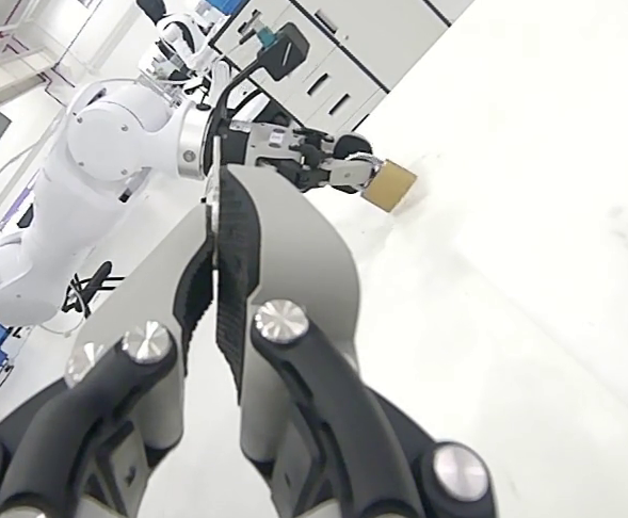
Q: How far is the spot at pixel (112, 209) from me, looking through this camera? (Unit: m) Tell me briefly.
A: About 0.497 metres from the camera.
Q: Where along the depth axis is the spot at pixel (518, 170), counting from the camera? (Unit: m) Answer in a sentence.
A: I'd say 0.402 metres.
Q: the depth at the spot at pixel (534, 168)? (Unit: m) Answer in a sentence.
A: I'd estimate 0.391 metres.
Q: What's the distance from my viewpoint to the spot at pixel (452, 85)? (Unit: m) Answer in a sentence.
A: I'd estimate 0.569 metres.
